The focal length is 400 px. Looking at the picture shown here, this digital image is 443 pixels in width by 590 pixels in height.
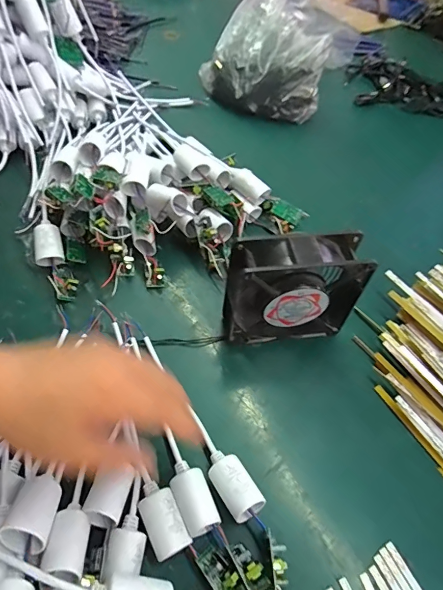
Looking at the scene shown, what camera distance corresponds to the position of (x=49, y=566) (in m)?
0.253

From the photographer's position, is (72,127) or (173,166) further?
(72,127)

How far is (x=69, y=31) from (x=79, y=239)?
0.317 metres

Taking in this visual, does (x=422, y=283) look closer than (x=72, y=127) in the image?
Yes

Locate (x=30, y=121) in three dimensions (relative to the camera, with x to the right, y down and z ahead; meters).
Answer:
(-0.270, -0.245, 0.558)

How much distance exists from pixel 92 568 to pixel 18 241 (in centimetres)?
36.9

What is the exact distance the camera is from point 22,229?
1.602ft

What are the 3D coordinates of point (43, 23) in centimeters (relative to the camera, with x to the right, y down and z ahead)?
(-24.1, -36.8, 53.8)

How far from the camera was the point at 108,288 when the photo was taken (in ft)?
1.468

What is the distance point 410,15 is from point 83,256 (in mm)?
970

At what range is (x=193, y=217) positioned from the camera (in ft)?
1.508

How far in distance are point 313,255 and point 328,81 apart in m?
0.565

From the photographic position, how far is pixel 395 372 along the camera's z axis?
0.397 m

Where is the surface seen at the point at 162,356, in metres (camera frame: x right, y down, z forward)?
(-0.067, 0.069, 0.449)

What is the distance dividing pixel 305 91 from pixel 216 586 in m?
0.644

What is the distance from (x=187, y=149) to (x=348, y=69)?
0.465 meters

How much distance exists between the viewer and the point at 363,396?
0.403 m

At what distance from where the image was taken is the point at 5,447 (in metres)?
0.303

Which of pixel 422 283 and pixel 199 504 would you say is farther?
pixel 422 283

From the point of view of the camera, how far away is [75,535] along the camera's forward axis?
0.272m

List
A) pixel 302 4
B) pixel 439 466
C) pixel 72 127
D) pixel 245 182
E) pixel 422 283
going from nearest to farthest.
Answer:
pixel 439 466
pixel 422 283
pixel 245 182
pixel 72 127
pixel 302 4

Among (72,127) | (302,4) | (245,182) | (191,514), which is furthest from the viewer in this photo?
(302,4)

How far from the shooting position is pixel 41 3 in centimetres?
55.5
